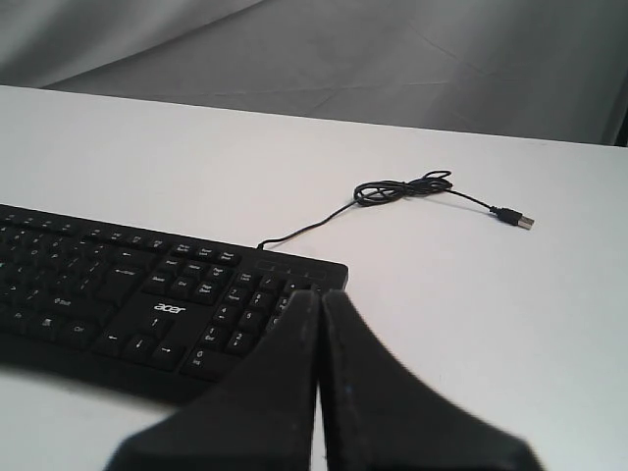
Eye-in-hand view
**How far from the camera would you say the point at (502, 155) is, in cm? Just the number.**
60.5

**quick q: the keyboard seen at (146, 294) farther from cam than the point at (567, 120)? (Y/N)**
N.

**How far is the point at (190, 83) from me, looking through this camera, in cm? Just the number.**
118.6

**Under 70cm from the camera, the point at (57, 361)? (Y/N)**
Y.

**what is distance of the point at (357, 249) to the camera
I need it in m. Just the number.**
0.441

